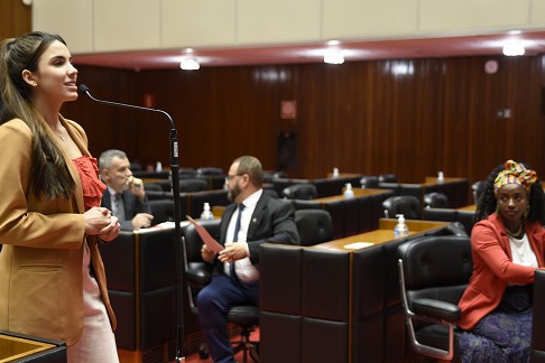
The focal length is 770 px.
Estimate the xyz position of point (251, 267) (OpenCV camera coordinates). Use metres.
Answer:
(-0.12, 0.52, 4.59)

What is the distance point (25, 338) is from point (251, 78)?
1364 centimetres

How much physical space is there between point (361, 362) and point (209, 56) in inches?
399

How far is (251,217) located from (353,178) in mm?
6083

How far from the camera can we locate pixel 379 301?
4.27 m

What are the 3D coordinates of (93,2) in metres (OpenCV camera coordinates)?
(-3.06, -3.06, 13.10)

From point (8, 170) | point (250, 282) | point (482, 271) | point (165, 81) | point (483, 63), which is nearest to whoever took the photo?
point (8, 170)

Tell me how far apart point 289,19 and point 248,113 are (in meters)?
4.45

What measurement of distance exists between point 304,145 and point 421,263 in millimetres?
10877

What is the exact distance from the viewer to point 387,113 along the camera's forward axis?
13966 mm

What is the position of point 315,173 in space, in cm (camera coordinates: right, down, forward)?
(84, -16, 1489)

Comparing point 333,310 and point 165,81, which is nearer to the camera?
point 333,310

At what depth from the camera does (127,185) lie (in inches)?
214

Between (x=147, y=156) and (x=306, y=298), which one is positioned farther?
(x=147, y=156)

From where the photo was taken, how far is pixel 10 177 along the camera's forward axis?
203 cm

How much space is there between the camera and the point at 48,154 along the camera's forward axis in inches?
82.5

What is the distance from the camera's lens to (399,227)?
4.90 metres

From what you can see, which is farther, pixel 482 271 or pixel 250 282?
pixel 250 282

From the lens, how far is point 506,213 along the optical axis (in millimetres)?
3972

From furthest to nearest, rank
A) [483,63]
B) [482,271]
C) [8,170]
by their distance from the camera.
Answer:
1. [483,63]
2. [482,271]
3. [8,170]

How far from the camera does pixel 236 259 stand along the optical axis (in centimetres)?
446

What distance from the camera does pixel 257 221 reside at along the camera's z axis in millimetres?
4636

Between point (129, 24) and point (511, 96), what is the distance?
6.47 m
